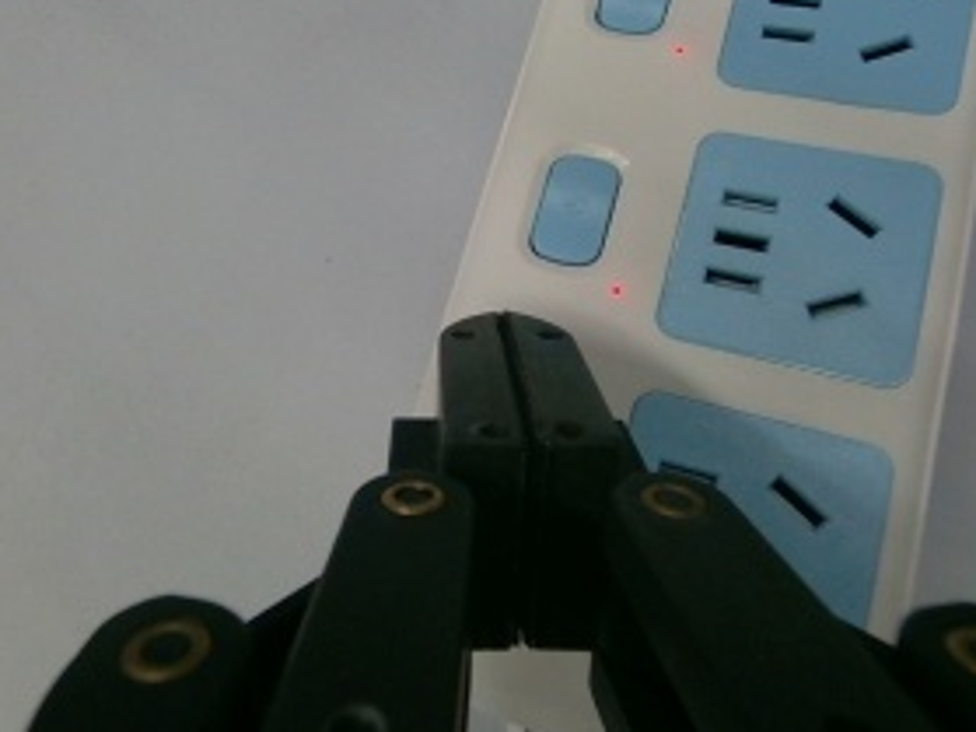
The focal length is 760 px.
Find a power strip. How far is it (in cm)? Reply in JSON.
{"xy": [725, 218], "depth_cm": 11.2}
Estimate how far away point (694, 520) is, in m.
0.07
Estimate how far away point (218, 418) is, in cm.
15.3
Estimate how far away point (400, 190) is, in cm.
15.7
